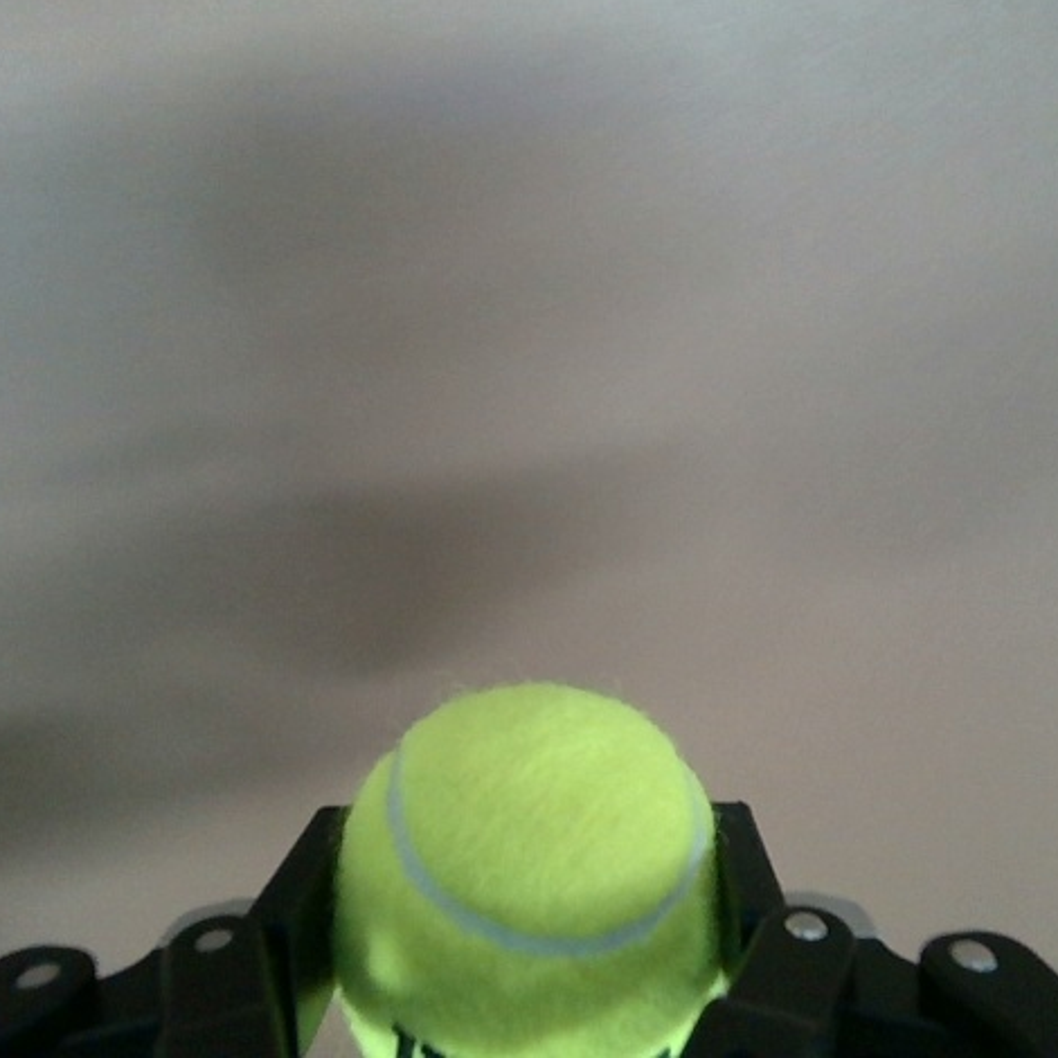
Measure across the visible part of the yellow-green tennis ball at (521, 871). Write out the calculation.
True size ~ 5.9 cm
Edge pixels: (338, 871), (712, 871)
Size in the image = 712 - 338 = 374 px
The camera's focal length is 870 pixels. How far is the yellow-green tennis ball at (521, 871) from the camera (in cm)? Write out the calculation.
Depth = focal length * true size / size in the image = 870 * 5.9 / 374 = 13.7 cm
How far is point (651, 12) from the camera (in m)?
0.206
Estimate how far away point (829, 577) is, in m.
0.284
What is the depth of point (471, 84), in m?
0.211
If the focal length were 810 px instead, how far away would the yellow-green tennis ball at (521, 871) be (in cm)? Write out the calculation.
Depth = focal length * true size / size in the image = 810 * 5.9 / 374 = 12.8 cm
